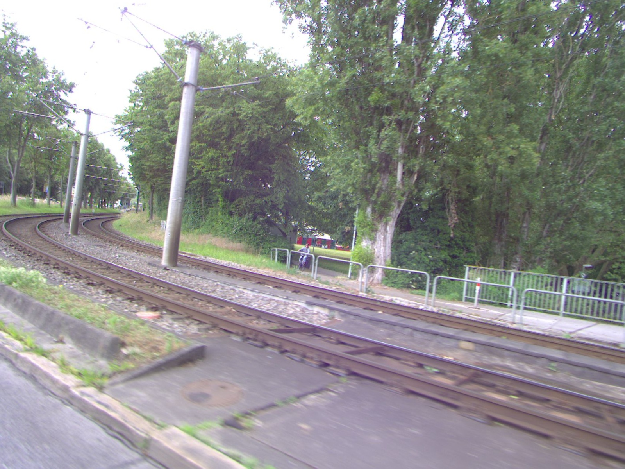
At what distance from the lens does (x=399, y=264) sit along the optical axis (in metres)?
17.8

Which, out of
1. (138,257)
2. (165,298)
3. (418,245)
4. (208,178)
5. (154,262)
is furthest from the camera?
(208,178)

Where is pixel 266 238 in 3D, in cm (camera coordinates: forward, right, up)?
(2687, -320, -28)

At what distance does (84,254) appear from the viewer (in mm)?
13424

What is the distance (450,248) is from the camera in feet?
61.3

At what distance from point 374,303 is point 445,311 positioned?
2052mm

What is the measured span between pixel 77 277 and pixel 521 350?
803cm

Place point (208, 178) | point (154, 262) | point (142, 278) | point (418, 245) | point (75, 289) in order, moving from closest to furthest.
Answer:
1. point (75, 289)
2. point (142, 278)
3. point (154, 262)
4. point (418, 245)
5. point (208, 178)

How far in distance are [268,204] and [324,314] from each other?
19189 mm

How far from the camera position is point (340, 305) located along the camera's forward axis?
8.03m

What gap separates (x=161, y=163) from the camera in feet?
110

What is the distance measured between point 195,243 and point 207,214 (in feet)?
28.3

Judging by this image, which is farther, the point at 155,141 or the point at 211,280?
the point at 155,141

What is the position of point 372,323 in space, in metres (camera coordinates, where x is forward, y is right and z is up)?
(7.22, 1.11, -1.61)

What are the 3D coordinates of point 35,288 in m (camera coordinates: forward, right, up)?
(5.67, -4.24, -0.79)

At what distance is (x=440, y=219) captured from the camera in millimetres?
18526

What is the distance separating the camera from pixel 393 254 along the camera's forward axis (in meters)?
18.1

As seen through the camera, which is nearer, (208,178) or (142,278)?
(142,278)

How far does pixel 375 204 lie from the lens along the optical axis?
15.5 m

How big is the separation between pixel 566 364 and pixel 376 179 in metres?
10.2

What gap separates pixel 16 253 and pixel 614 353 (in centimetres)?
1396

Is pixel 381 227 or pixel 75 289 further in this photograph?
pixel 381 227

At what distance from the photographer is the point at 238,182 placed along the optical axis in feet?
88.7
